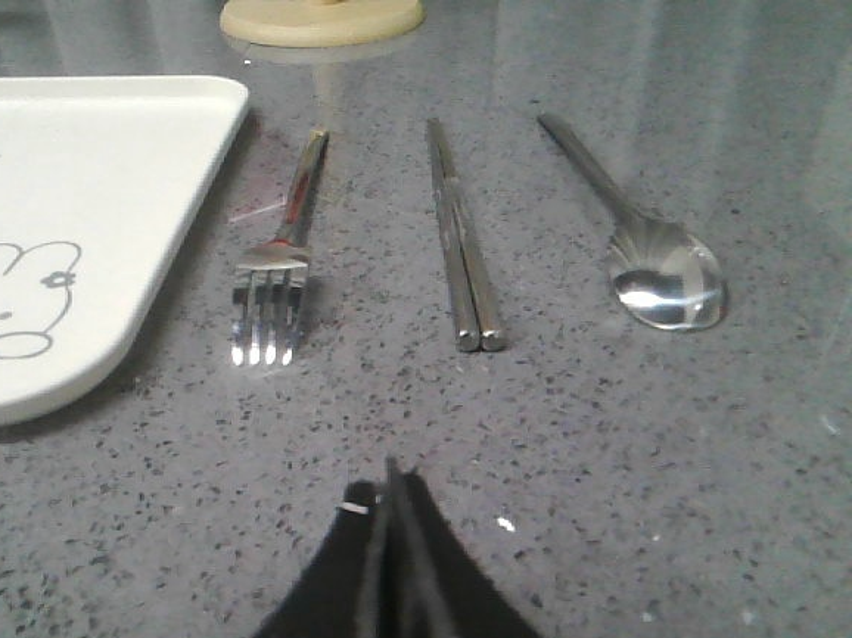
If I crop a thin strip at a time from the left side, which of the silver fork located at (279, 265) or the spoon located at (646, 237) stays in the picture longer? the spoon
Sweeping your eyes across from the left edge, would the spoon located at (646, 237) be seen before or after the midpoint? after
